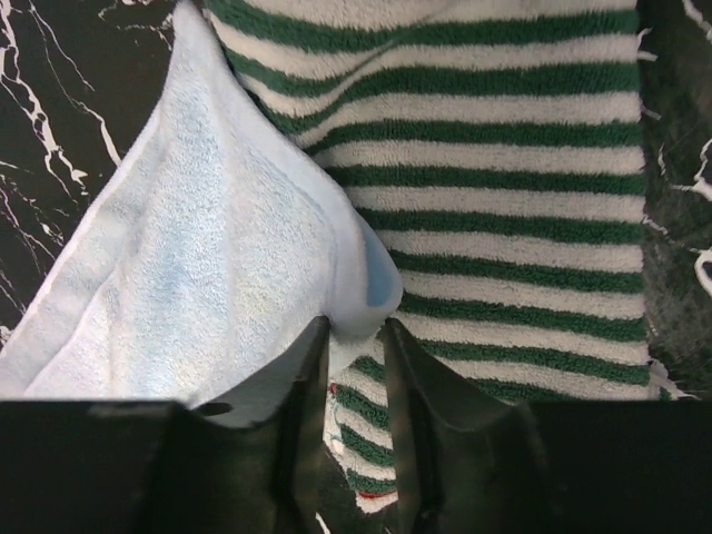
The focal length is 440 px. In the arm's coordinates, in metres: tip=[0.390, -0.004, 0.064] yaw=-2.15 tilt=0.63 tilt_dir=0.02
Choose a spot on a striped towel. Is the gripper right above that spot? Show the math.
Striped towel: at (473, 122)
Where the gripper would land: (361, 320)
Error right in the picture ≈ 0.029 m
Error up in the picture ≈ 0.065 m
Picture right, in the arm's axes = (cos(yaw), sin(yaw)) = (cos(-2.15), sin(-2.15)) = (-0.547, -0.837)
Picture up, in the arm's axes = (-sin(yaw), cos(yaw)) = (0.837, -0.547)
Move = error right × picture right + error up × picture up = 0.029 × (-0.547, -0.837) + 0.065 × (0.837, -0.547) = (0.039, -0.060) m
New position = tip + move = (0.390, -0.004) + (0.039, -0.060) = (0.429, -0.064) m
Length of the move = √(0.039² + (-0.060)²) = 0.072 m
Lined up (within 0.02 m)? 0.072 ≥ 0.02, so no
